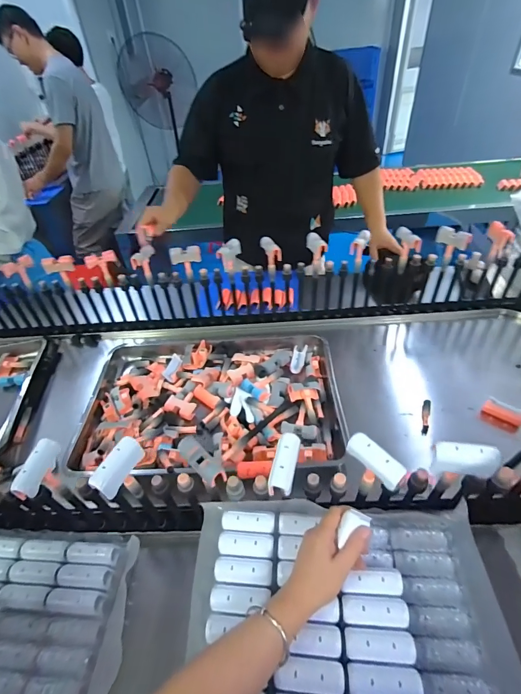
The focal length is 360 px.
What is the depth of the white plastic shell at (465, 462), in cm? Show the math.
Edge pixels: (432, 458), (501, 461)
Actual size ≈ 8.7 cm
Size in the image = √((501 − 432)² + (461 − 458)²) = 69 px
Distance from the camera = focal length × actual size ÷ size in the image = 360 × 8.7 ÷ 69 = 45.4 cm
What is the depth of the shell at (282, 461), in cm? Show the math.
Edge pixels: (287, 432), (273, 495)
Actual size ≈ 8.3 cm
Size in the image = √((287 − 273)² + (495 − 432)²) = 65 px
Distance from the camera = focal length × actual size ÷ size in the image = 360 × 8.3 ÷ 65 = 46.0 cm
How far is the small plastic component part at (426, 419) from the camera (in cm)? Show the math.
Edge pixels: (427, 399), (424, 435)
Actual size ≈ 8.1 cm
Size in the image = √((427 − 424)² + (435 − 399)²) = 36 px
Distance from the camera = focal length × actual size ÷ size in the image = 360 × 8.1 ÷ 36 = 81.0 cm
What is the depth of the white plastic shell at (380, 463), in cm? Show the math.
Edge pixels: (350, 437), (401, 484)
Actual size ≈ 8.9 cm
Size in the image = √((401 − 350)² + (484 − 437)²) = 69 px
Distance from the camera = focal length × actual size ÷ size in the image = 360 × 8.9 ÷ 69 = 46.4 cm
